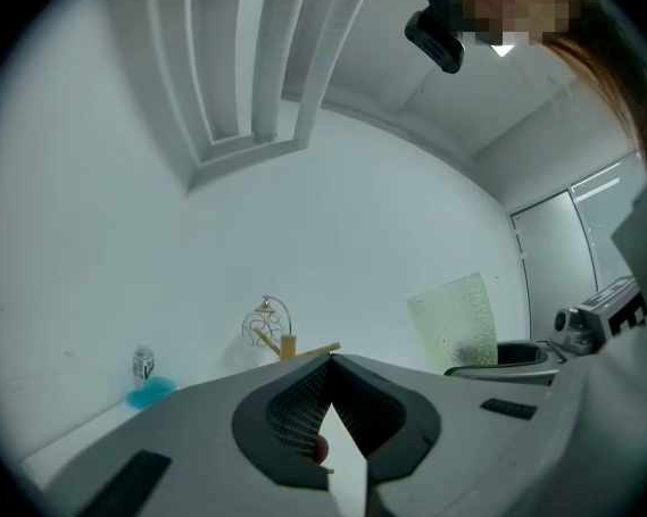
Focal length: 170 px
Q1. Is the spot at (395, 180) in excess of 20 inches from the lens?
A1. yes

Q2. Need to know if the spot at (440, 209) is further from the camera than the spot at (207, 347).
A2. yes

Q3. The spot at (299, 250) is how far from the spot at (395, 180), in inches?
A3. approx. 31.4 inches

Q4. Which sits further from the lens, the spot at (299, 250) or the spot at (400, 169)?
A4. the spot at (400, 169)

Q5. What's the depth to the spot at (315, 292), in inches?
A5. approx. 27.4 inches

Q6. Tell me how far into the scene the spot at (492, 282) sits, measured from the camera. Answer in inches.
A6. approx. 42.8 inches

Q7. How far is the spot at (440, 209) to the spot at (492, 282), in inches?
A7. approx. 32.4 inches

